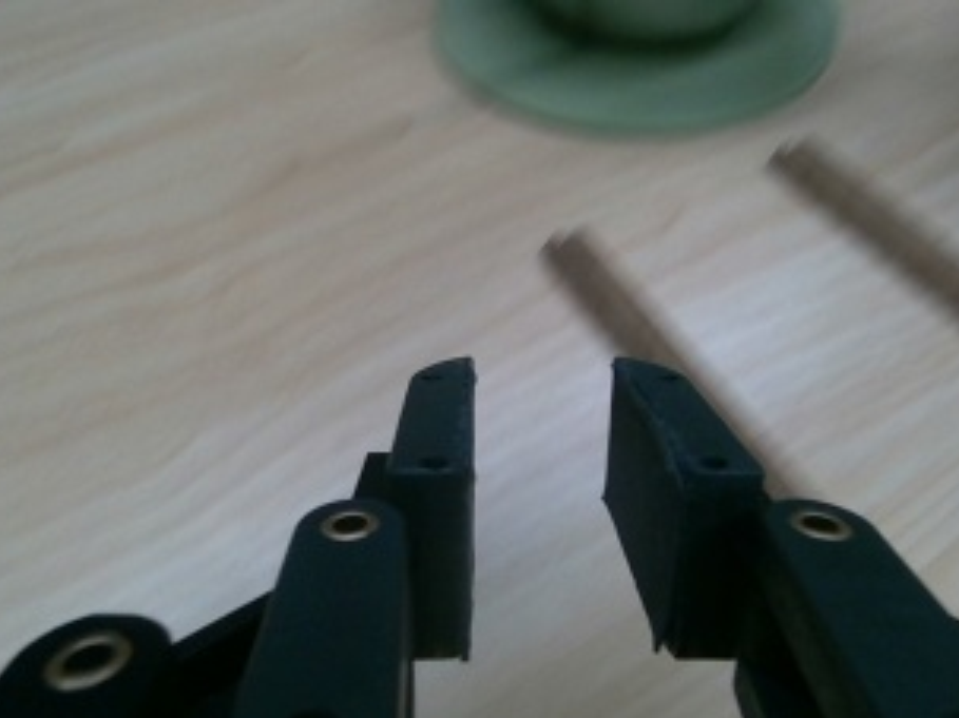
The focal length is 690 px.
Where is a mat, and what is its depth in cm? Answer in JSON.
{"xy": [628, 80], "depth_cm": 25.0}
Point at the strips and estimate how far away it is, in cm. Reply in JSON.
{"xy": [628, 317], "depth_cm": 19.5}
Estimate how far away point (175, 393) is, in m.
0.191
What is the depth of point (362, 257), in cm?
21.6
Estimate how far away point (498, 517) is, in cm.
16.6
